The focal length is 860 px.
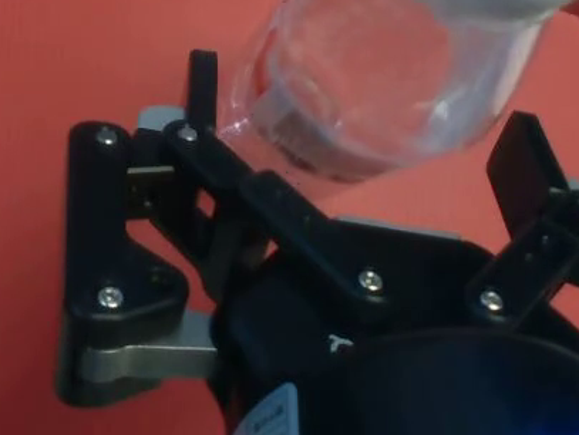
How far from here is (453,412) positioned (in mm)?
120

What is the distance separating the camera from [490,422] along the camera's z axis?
119mm

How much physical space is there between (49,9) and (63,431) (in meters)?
0.173

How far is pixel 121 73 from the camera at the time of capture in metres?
0.362

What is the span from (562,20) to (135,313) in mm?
320

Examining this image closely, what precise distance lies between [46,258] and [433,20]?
22.1 centimetres

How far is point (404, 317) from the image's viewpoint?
0.148m

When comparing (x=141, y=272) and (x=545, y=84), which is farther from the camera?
(x=545, y=84)

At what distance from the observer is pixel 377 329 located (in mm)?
147

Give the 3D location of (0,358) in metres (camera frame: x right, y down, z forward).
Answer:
(-0.115, 0.056, 0.341)

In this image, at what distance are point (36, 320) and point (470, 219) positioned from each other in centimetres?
19.4

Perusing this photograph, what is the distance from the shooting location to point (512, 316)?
14.6cm

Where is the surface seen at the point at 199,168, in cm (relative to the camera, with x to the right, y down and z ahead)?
(-1.9, -1.0, 18.2)

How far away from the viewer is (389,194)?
386mm

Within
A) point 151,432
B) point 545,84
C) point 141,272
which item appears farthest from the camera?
point 545,84

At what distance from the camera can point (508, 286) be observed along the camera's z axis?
0.499ft

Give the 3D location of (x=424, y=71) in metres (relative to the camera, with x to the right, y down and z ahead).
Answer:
(0.029, -0.031, 0.187)

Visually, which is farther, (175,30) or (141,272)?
(175,30)

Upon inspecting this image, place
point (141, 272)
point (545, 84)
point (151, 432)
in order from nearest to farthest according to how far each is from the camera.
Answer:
point (141, 272)
point (151, 432)
point (545, 84)

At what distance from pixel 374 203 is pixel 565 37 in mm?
122

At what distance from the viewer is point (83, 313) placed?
149 mm
